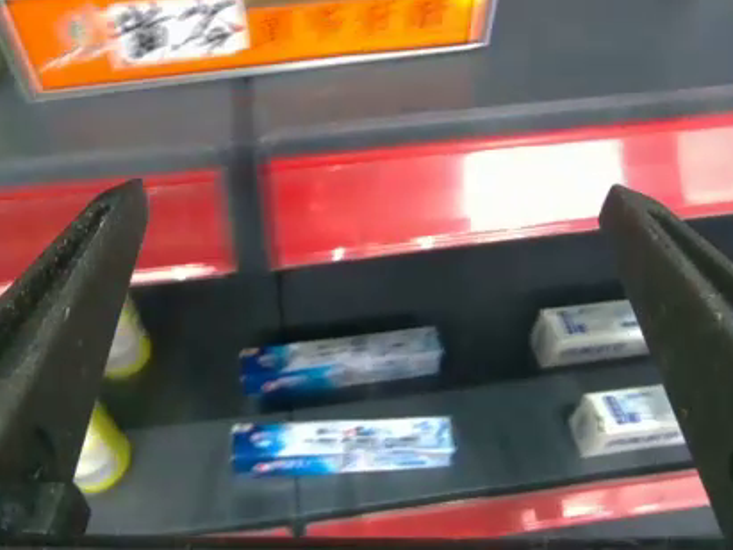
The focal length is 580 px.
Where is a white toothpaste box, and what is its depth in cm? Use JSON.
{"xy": [623, 422], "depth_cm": 51.9}
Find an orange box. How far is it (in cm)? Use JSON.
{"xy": [188, 11], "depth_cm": 22.2}
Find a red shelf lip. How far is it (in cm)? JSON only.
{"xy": [373, 202], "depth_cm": 22.3}
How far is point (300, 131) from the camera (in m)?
0.215
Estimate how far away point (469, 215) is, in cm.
22.9
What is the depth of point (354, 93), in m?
0.231
